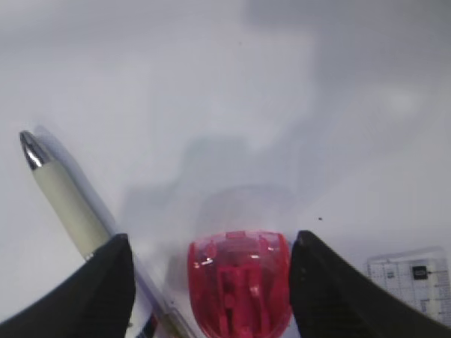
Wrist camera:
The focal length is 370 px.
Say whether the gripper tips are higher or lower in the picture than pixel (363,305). Higher.
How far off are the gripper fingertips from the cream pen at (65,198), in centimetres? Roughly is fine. Around 6 centimetres.
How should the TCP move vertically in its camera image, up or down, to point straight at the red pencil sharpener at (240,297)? Down.
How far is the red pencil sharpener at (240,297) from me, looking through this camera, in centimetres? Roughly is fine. Around 13 centimetres.
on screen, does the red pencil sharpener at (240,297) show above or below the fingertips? Below.
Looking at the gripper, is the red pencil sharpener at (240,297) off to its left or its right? Right.
